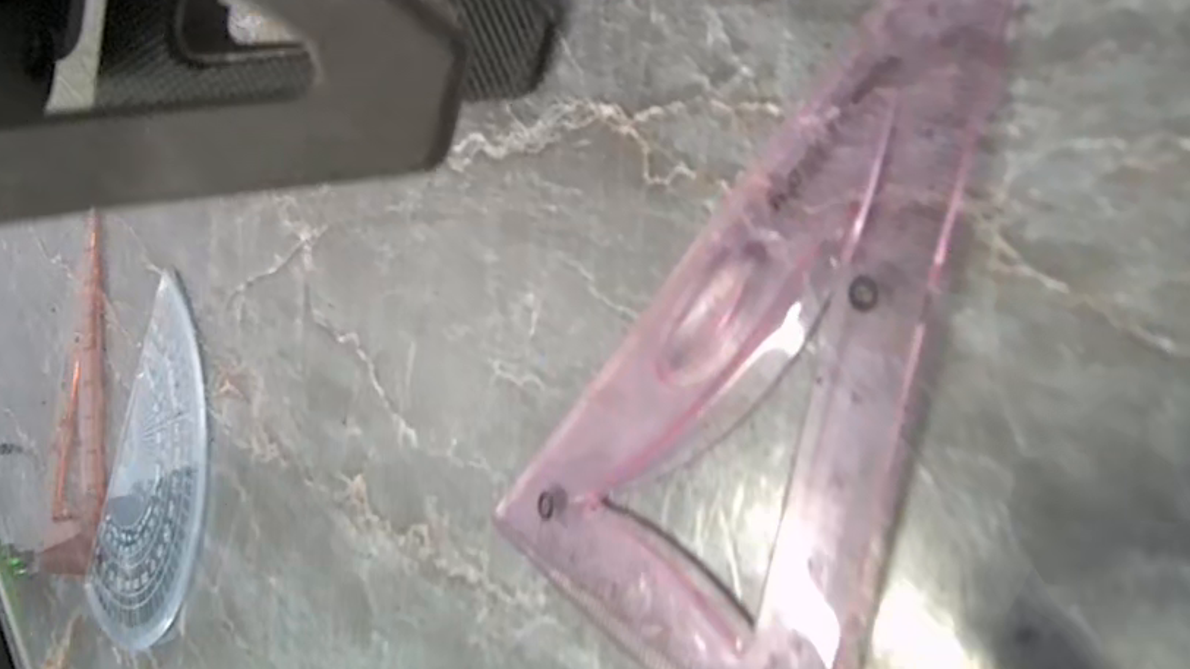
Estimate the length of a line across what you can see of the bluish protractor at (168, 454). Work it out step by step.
True size: about 9.5 cm
Edges: (122, 648), (198, 333)
Size in pixels = sqrt((198 - 122)^2 + (648 - 333)^2) = 324 px
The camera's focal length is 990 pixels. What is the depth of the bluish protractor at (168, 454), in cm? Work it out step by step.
Depth = focal length * true size / size in pixels = 990 * 9.5 / 324 = 29.0 cm
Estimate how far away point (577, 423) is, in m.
0.158
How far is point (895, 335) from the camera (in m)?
0.120
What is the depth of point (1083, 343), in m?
0.105
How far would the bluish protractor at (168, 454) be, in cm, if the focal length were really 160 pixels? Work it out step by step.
Depth = focal length * true size / size in pixels = 160 * 9.5 / 324 = 4.7 cm
